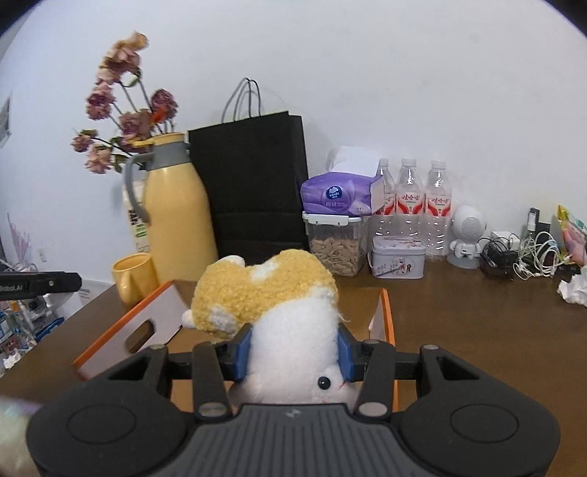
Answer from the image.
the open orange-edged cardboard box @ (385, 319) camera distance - 0.277 meters
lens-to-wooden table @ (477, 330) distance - 0.334 meters
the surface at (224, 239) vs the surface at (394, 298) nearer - The surface at (394, 298)
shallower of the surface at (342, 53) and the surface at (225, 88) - The surface at (342, 53)
